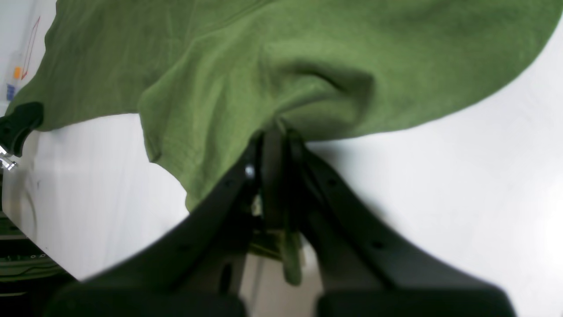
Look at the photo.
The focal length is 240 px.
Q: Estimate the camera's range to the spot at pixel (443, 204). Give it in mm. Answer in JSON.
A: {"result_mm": 106}
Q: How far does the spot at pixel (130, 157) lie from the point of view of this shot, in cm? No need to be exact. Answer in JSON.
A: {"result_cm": 24}
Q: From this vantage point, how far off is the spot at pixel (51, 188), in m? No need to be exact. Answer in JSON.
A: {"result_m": 0.36}
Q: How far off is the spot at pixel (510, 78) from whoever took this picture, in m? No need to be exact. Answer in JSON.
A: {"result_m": 0.10}
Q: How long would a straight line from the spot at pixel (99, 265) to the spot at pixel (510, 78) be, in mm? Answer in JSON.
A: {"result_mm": 373}
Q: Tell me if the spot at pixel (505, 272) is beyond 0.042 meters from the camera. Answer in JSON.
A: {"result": true}
